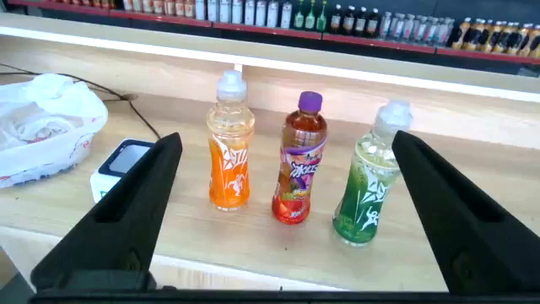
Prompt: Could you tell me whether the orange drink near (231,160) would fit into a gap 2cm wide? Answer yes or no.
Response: No.

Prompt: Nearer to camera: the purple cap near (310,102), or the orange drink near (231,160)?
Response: The purple cap.

